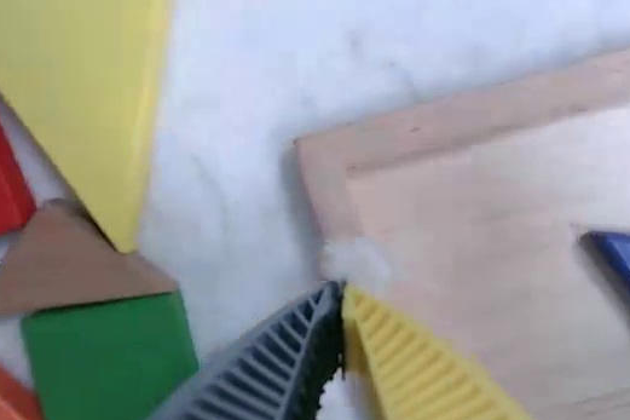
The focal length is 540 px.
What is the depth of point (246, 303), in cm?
13.8
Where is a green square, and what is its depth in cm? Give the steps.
Position in the image: (103, 361)
Edges: (35, 389), (195, 353)
Size in the image = sqrt((195 - 35)**2 + (389 - 353)**2) = 164 px
Actual size ~ 3.7 cm
Distance from the camera = focal length * actual size / size in the image = 540 * 3.7 / 164 = 12.2 cm
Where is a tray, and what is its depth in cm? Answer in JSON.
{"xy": [472, 119], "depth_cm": 12.9}
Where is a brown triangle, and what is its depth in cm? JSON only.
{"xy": [67, 264], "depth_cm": 12.5}
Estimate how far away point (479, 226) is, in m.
0.138
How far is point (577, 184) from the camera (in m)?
0.138
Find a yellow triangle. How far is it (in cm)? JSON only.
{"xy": [86, 58], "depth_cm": 12.0}
